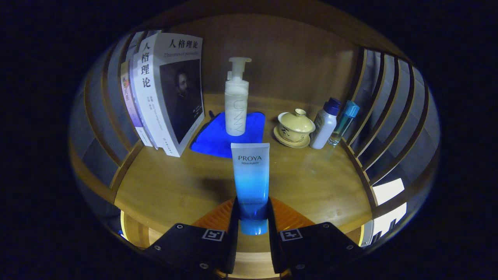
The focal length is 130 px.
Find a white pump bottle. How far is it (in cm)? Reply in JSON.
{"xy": [236, 101], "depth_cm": 20.5}
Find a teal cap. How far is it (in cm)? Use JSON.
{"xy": [351, 108], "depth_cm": 20.9}
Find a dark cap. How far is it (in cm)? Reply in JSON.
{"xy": [332, 107], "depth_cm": 20.3}
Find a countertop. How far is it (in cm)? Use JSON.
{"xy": [175, 190], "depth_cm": 16.8}
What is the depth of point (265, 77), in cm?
25.7
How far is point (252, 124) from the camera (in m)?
0.292
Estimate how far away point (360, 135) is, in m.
0.236
